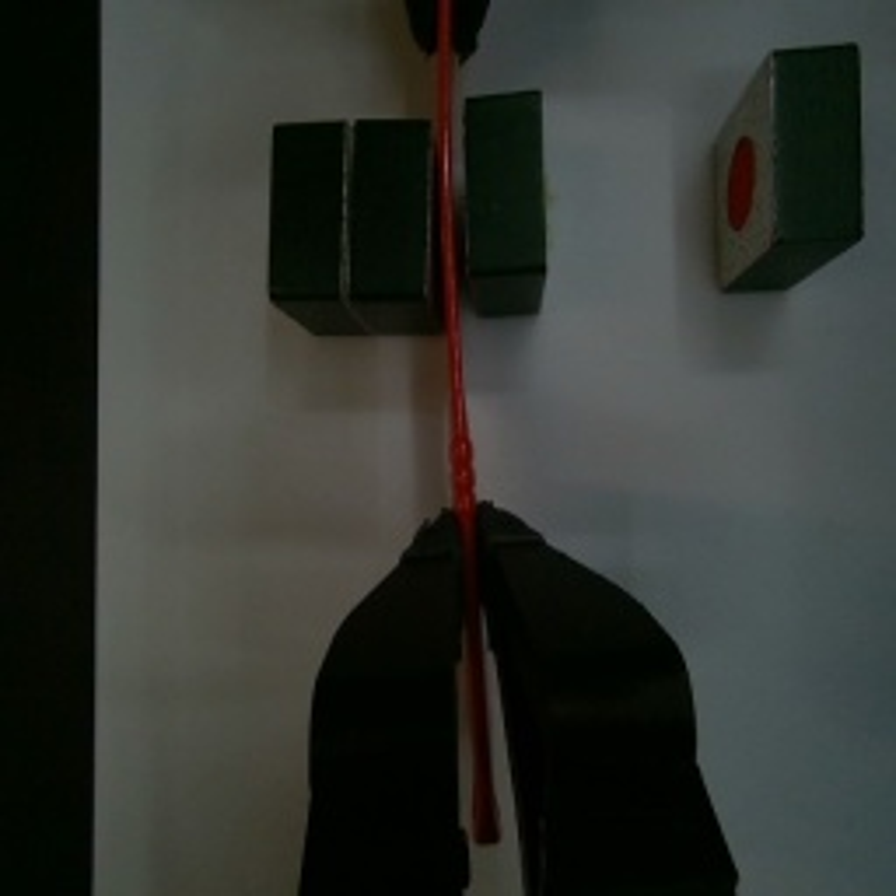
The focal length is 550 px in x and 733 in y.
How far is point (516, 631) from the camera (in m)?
0.091
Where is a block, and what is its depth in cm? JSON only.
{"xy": [789, 159], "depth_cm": 10.8}
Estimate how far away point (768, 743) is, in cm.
13.5
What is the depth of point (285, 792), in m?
0.145
